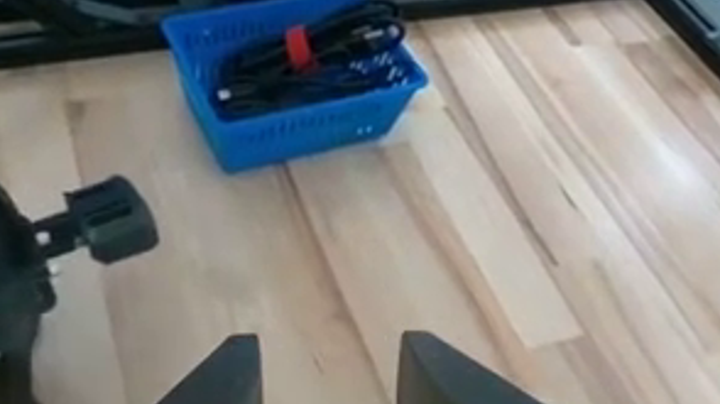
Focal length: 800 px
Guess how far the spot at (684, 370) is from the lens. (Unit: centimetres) Maybe 49.3 cm.
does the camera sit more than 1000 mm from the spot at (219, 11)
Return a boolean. False
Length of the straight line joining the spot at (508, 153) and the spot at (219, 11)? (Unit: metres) Somewhere around 0.229 m.
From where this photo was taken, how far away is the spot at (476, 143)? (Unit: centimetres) It's 59.3 cm away.
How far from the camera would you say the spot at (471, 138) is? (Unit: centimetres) 59.4 cm, roughly.
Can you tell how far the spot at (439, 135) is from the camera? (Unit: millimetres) That's 590 mm.
